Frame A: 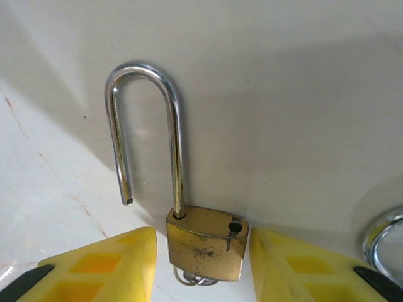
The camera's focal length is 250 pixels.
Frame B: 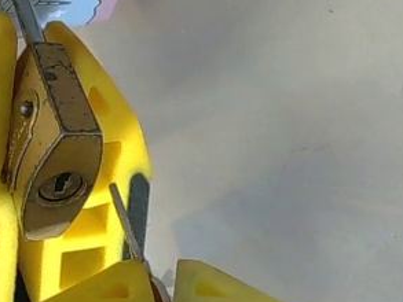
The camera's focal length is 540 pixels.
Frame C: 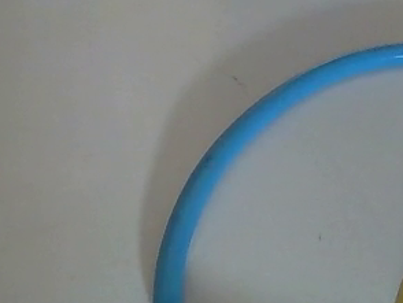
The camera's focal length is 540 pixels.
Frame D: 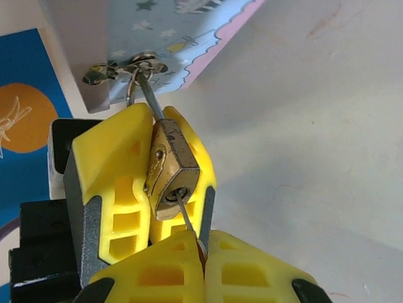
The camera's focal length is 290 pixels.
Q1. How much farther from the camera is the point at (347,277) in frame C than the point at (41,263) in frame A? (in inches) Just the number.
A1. 4.2

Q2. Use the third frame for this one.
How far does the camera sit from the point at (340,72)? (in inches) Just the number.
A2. 8.2

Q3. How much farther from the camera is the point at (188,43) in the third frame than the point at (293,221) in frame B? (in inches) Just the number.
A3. 1.4

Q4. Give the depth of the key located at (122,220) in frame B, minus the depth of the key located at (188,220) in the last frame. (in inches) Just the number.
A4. 0.8

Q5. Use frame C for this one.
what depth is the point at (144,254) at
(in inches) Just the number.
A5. 6.9

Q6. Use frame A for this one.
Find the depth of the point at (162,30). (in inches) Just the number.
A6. 2.5

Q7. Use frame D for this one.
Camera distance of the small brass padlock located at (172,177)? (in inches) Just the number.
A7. 3.7

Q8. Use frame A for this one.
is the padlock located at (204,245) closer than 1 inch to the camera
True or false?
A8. false

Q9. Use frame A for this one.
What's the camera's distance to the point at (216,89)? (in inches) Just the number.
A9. 2.7

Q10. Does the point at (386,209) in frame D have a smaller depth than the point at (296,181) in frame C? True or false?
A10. true

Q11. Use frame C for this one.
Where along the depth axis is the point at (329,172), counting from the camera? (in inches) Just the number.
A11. 7.6

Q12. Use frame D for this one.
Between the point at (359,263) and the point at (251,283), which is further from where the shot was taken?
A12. point at (359,263)

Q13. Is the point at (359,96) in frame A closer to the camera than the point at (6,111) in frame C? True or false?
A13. true

